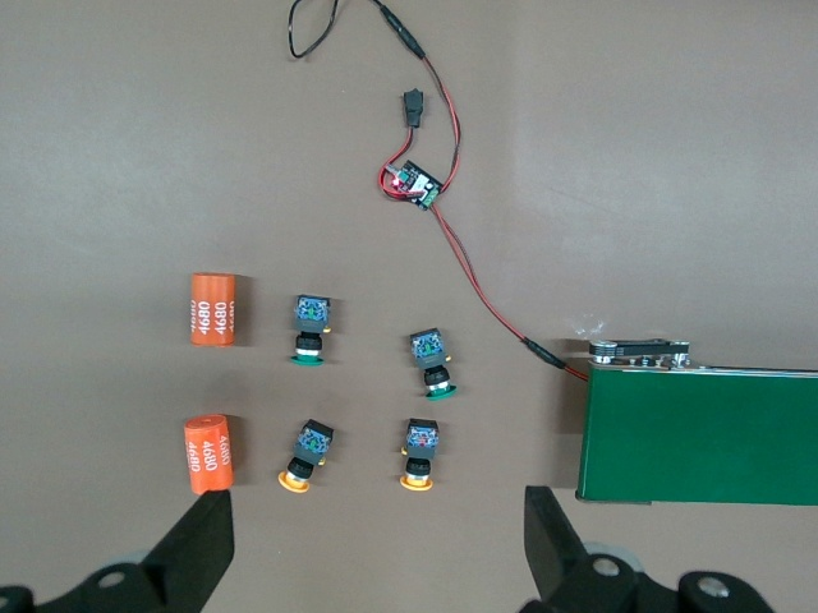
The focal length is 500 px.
[request] To extend this photo's scene beyond the gripper, continuing away from the yellow buttons at (308, 450), should I add canvas on the left or right edge?
[reply] Right.
[request] Would a small leftward shift of the gripper, as seen by the wrist camera, take it away from or toward the green buttons at (308, 327)?
[reply] Toward.
